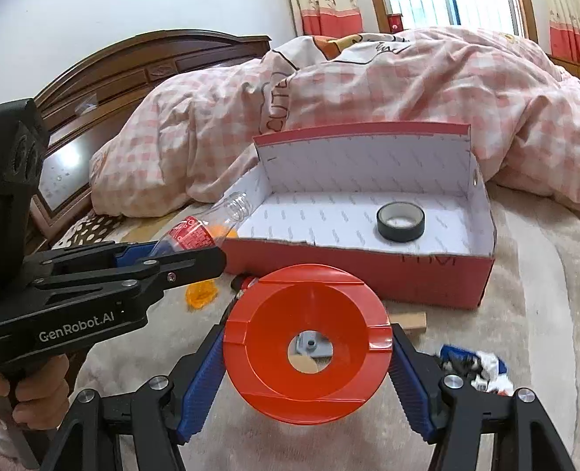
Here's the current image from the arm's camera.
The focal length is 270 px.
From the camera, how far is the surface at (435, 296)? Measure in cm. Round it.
About 17 cm.

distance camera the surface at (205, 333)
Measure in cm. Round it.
Roughly 22 cm.

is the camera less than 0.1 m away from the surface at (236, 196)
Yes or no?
No.

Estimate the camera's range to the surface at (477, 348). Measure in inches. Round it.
I'd estimate 5 in.

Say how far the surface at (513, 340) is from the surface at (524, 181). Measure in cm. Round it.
Close to 21 cm.

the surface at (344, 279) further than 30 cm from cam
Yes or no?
No.

